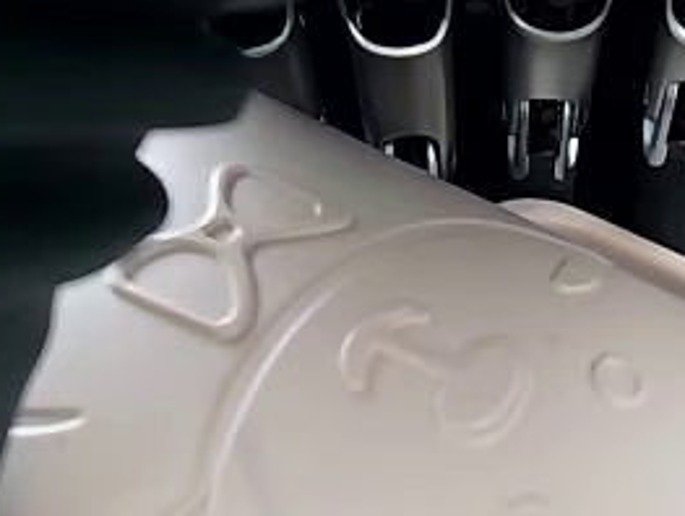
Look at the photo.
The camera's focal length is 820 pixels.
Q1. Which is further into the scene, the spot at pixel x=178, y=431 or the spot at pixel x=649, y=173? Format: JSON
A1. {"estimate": "spot at pixel x=649, y=173"}

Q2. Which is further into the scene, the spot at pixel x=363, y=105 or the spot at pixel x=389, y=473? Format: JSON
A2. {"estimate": "spot at pixel x=363, y=105"}

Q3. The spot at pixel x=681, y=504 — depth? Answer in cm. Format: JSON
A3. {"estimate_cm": 7.2}

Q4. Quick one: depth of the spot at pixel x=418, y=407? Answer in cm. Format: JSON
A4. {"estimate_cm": 7.9}

